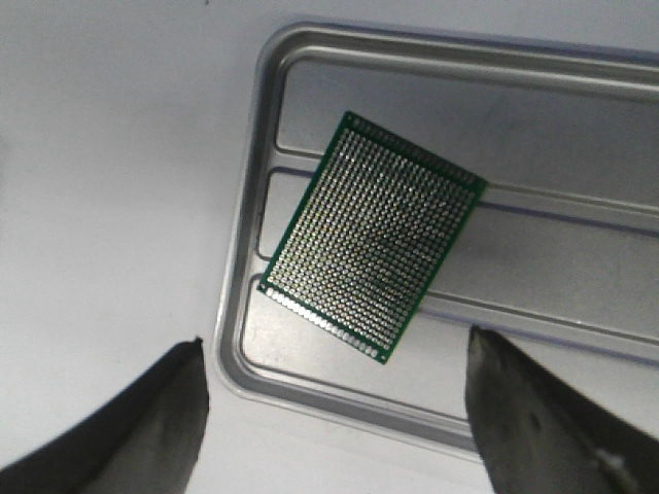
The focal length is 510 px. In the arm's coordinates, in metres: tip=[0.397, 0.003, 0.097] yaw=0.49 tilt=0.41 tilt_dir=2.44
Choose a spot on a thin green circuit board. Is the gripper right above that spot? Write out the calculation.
Thin green circuit board: at (385, 206)
Going straight down, the gripper lands at: (372, 320)
Offset right in the picture ≈ 0.007 m
Offset up in the picture ≈ 0.044 m
Picture right, in the arm's axes = (cos(yaw), sin(yaw)) = (cos(0.49), sin(0.49)) = (0.882, 0.471)
Picture up, in the arm's axes = (-sin(yaw), cos(yaw)) = (-0.471, 0.882)
Move = offset right × picture right + offset up × picture up = 0.007 × (0.882, 0.471) + 0.044 × (-0.471, 0.882) = (-0.015, 0.042) m
Target = tip + move = (0.397, 0.003) + (-0.015, 0.042) = (0.382, 0.045) m
Distance to move = √((-0.015)² + 0.042²) = 0.045 m
Lined up (within 0.02 m)? 0.045 ≥ 0.02, so no
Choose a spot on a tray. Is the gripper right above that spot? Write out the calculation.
Tray: at (552, 262)
Going straight down, the gripper lands at: (372, 320)
Offset right in the picture ≈ 0.065 m
Offset up in the picture ≈ 0.021 m
Picture right, in the arm's axes = (cos(yaw), sin(yaw)) = (cos(0.49), sin(0.49)) = (0.882, 0.471)
Picture up, in the arm's axes = (-sin(yaw), cos(yaw)) = (-0.471, 0.882)
Move = offset right × picture right + offset up × picture up = 0.065 × (0.882, 0.471) + 0.021 × (-0.471, 0.882) = (0.047, 0.049) m
Target = tip + move = (0.397, 0.003) + (0.047, 0.049) = (0.444, 0.052) m
Distance to move = √(0.047² + 0.049²) = 0.068 m
Lined up (within 0.02 m)? 0.068 ≥ 0.02, so no
